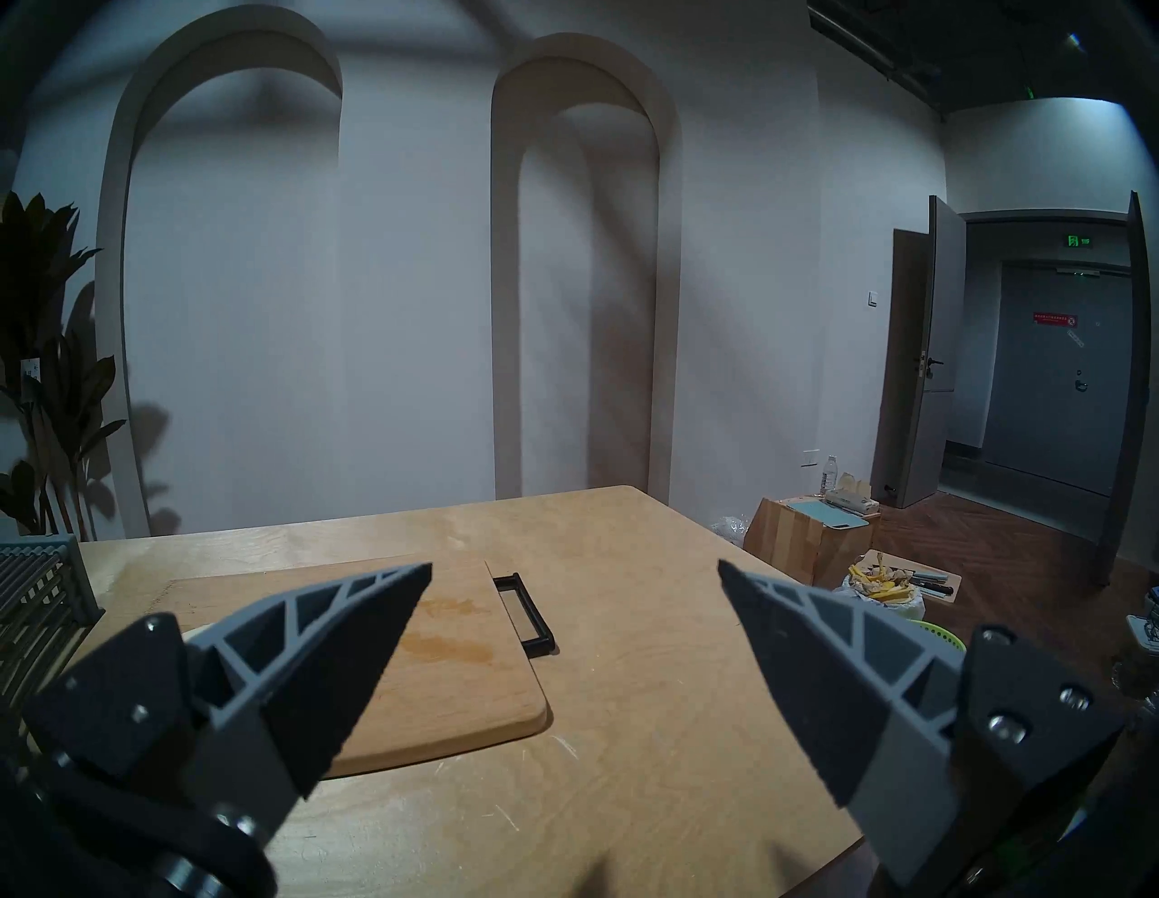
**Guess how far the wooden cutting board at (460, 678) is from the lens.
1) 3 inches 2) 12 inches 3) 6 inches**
2)

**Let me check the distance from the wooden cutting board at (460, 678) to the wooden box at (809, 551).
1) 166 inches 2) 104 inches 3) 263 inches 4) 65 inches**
4)

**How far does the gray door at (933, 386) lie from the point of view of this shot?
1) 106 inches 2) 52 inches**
1)

